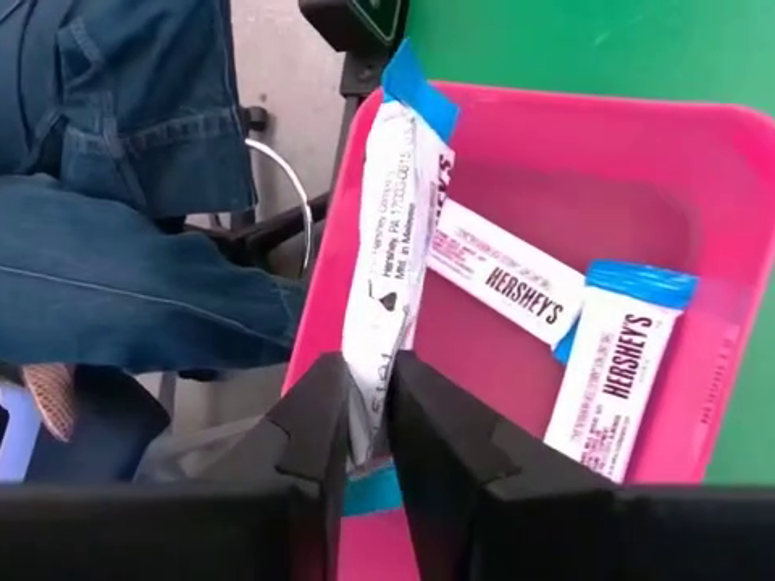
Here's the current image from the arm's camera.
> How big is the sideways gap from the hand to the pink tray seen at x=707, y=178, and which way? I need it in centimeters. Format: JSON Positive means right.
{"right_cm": 11.6}
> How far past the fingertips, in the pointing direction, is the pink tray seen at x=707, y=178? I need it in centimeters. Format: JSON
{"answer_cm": 7.4}
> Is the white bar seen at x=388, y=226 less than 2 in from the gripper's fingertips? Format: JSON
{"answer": true}
